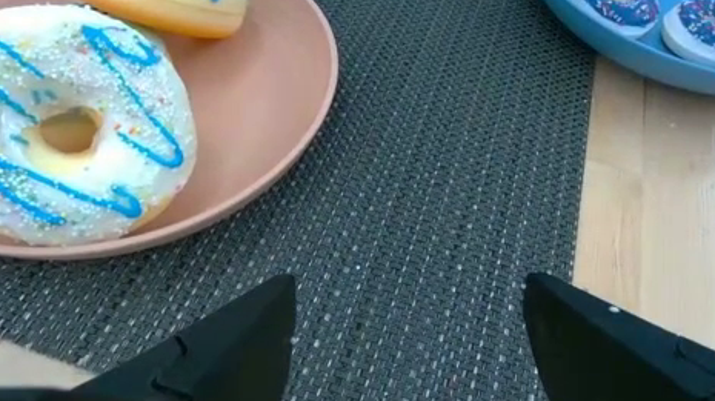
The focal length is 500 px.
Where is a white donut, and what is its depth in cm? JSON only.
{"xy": [43, 125], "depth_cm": 15.8}
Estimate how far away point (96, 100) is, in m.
0.158
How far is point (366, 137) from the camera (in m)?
0.223
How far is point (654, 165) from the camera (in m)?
0.228
